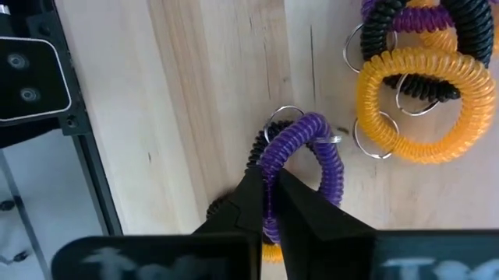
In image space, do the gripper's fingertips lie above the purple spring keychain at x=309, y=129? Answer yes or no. No.
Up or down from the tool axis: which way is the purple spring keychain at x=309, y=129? It's up in the gripper's frame.
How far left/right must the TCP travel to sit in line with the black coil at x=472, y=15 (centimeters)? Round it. Maybe 7cm to the right.
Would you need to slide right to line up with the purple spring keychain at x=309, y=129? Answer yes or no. Yes.
